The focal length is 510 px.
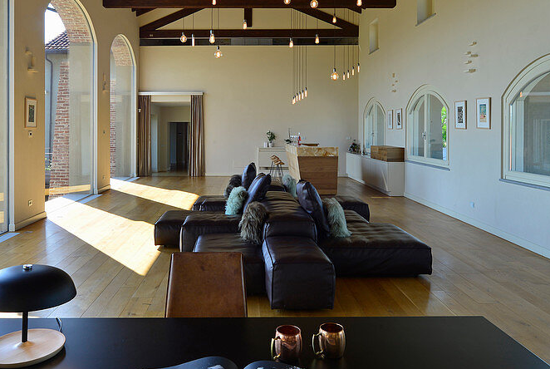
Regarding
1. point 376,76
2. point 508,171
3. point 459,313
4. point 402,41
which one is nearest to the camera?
point 459,313

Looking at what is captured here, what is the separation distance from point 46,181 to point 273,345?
7.24 metres

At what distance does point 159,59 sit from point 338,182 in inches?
232

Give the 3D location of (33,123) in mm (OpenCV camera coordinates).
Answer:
(-3300, -834, 6580)

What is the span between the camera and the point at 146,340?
1.45m

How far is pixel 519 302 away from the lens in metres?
4.22

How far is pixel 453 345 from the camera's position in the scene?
1.55 m

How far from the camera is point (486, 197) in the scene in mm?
7055

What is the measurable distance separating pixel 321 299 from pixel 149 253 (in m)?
2.26

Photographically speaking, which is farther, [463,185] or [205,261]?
[463,185]

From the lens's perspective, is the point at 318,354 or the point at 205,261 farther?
the point at 205,261

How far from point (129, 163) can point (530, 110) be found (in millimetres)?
9579

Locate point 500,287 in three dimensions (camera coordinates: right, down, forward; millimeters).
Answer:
(1856, 850, 4593)

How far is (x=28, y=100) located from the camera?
6.37 metres

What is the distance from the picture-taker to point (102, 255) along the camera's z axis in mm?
5146

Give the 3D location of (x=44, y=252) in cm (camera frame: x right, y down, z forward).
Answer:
(-243, 72, 512)

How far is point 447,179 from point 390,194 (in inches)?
84.0

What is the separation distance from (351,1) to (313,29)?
2589mm

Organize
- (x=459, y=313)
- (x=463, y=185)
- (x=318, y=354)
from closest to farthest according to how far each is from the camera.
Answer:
(x=318, y=354) < (x=459, y=313) < (x=463, y=185)

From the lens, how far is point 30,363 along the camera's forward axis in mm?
1237

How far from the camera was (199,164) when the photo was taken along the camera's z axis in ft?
46.0

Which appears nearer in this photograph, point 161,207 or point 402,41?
point 161,207

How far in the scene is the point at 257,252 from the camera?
4.36 metres
